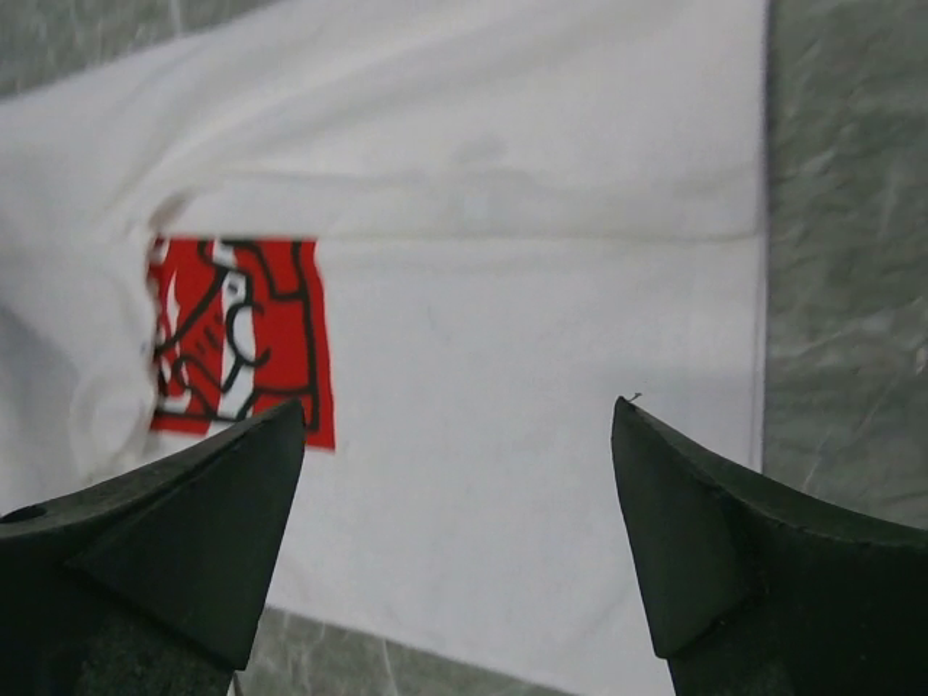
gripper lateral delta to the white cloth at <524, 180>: 27 mm right.
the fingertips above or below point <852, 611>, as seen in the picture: Above.
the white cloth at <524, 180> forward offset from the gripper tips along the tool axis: 148 mm.
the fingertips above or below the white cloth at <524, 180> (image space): Below.
